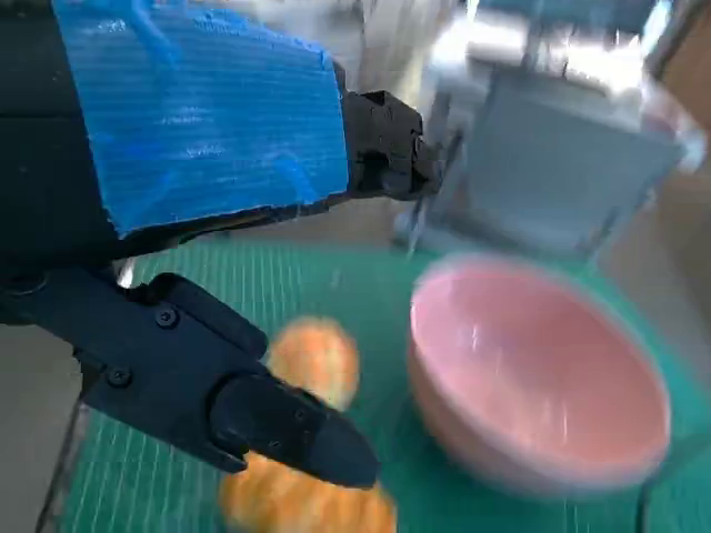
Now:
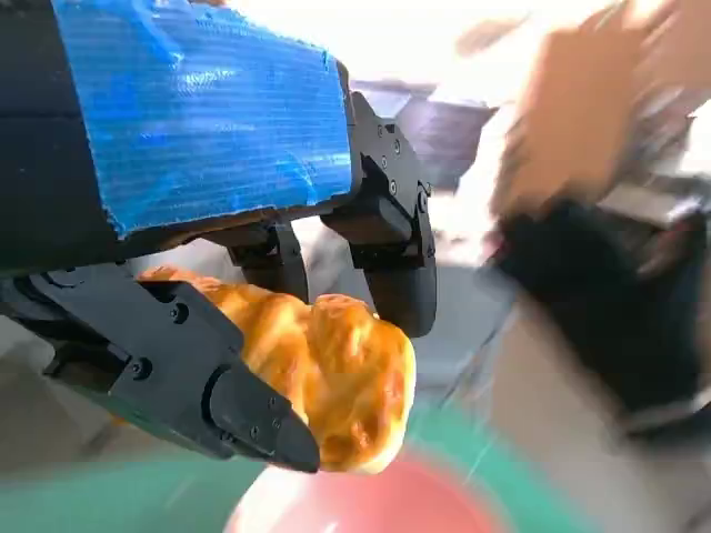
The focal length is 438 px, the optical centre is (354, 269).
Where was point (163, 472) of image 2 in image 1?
[323, 262]
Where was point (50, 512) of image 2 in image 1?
[239, 270]
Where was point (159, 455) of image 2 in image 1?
[318, 248]
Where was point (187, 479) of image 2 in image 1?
[343, 271]
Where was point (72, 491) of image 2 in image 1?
[253, 259]
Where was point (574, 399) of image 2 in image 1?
[681, 300]
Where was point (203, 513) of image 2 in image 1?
[358, 301]
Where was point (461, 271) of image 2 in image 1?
[621, 134]
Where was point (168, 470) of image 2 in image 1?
[326, 261]
